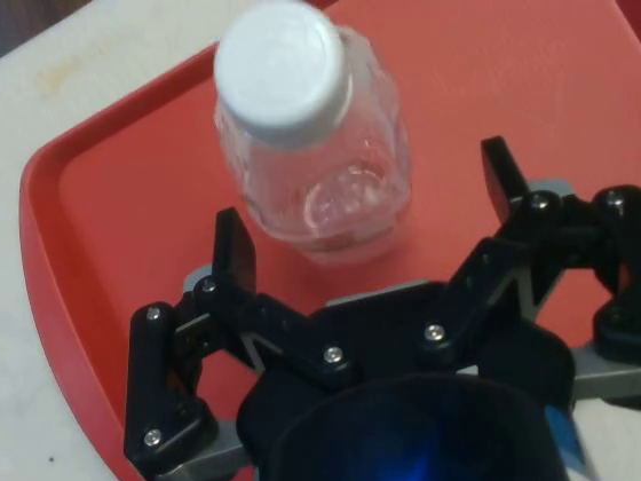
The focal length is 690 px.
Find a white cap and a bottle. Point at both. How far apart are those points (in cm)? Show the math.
White cap: pixel (281, 71), depth ≈ 16.7 cm
Bottle: pixel (314, 136), depth ≈ 17.4 cm
Offset in the image plane ≈ 1.6 cm
Depth offset = 17.4 - 16.7 = 0.7 cm
Total distance = sqrt(offset in the image plane^2 + depth offset^2) = sqrt(1.6^2 + 0.7^2) = 1.7 cm
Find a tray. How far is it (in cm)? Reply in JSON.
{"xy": [123, 195], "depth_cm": 41.5}
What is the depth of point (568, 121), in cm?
37.0
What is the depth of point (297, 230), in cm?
22.8
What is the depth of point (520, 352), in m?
0.14
